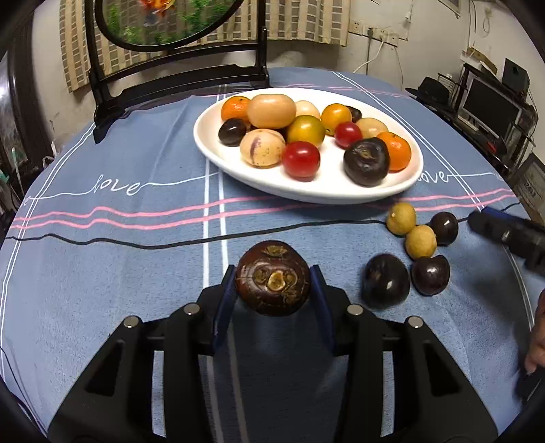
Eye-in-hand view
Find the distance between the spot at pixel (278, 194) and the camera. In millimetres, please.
~148 millimetres
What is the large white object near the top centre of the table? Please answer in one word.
Bowl
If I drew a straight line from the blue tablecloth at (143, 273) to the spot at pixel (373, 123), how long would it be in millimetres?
~272 millimetres
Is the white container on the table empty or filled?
Filled with round items
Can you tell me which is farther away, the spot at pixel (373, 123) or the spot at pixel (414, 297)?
The spot at pixel (373, 123)
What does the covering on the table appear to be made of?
It appears to be made of woven fabric.
